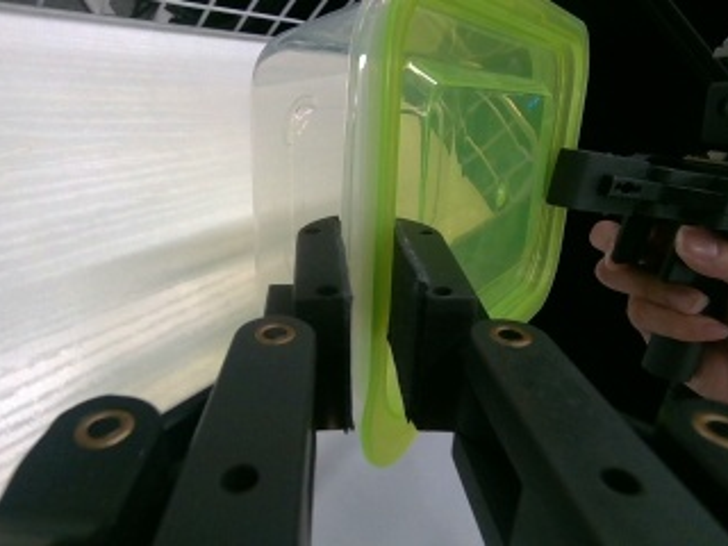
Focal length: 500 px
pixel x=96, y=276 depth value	33 centimeters
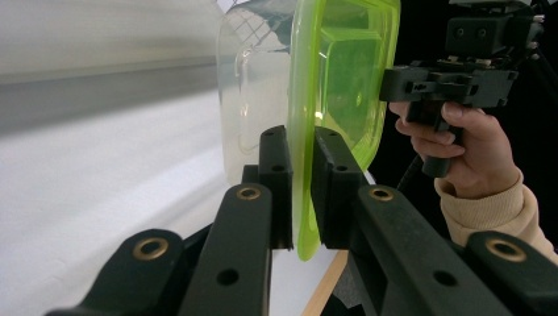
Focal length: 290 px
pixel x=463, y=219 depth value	32 centimeters
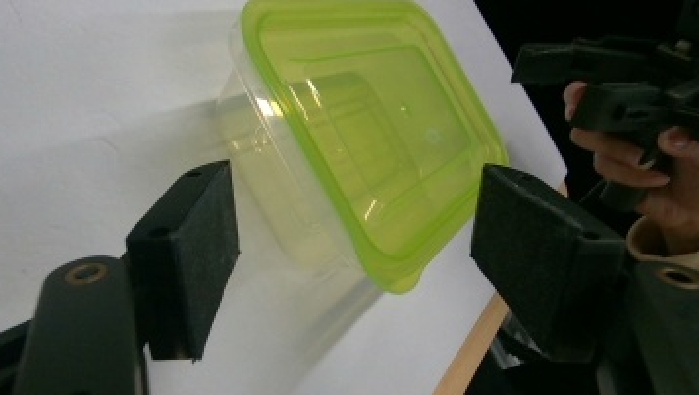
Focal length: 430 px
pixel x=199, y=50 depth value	19 centimeters
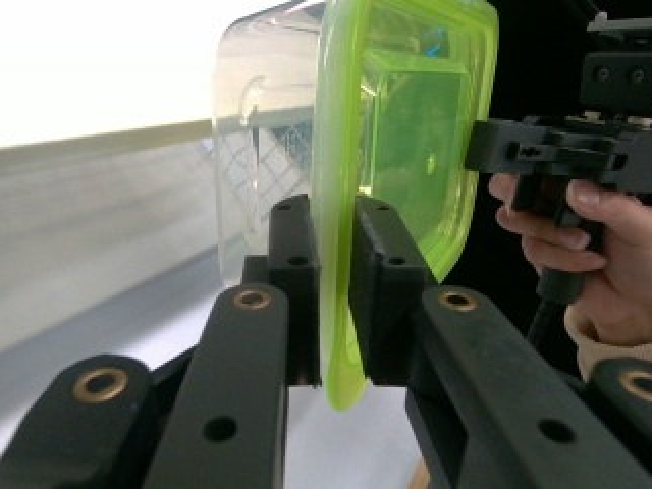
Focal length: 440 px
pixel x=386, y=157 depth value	19 centimeters
